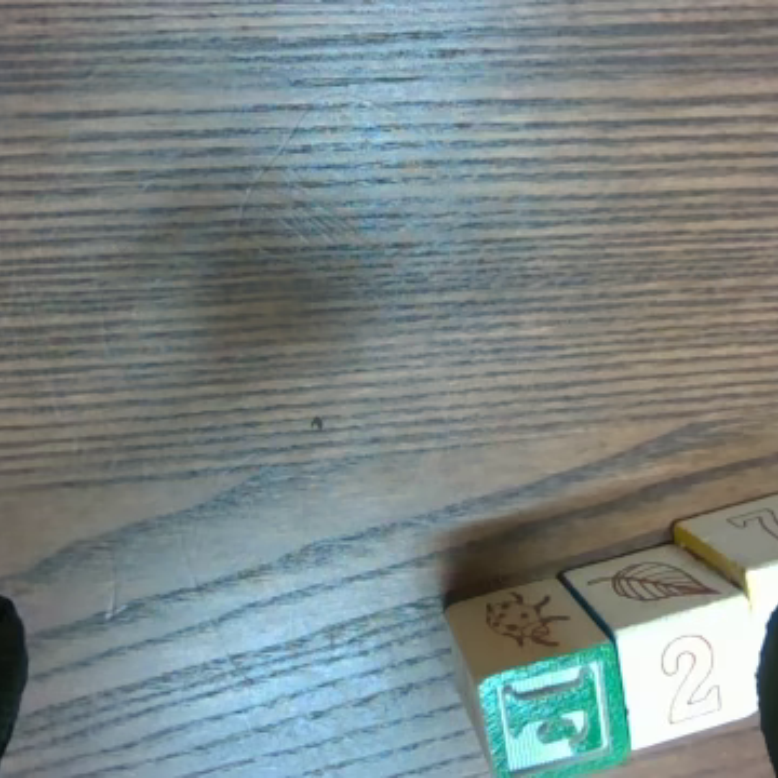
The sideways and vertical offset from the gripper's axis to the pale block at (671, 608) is 6.2 centimetres right and 3.4 centimetres down.
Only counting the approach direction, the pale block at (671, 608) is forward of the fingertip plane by 4.2 centimetres.
